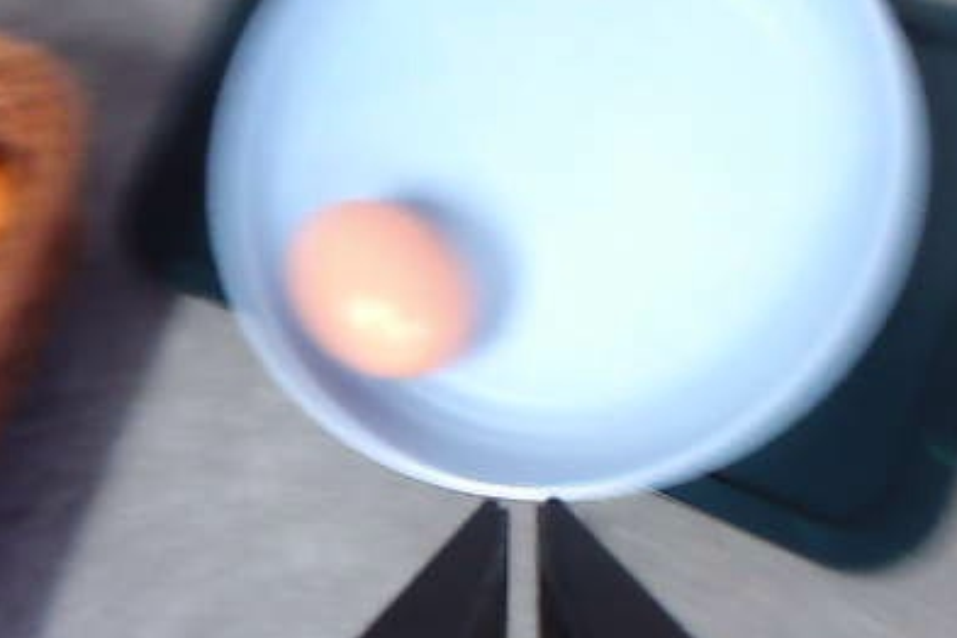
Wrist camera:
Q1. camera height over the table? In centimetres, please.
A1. approx. 31.6 cm

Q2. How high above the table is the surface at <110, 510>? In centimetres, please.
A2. approx. 0.0 cm

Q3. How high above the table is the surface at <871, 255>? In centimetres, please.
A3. approx. 2.8 cm

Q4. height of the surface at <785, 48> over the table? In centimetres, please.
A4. approx. 1.6 cm

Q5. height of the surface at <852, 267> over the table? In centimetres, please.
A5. approx. 2.4 cm

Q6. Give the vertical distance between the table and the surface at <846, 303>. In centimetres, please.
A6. approx. 2.8 cm

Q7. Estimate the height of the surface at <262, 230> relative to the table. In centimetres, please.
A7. approx. 2.5 cm

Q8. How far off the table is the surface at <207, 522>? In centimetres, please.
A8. approx. 0.0 cm

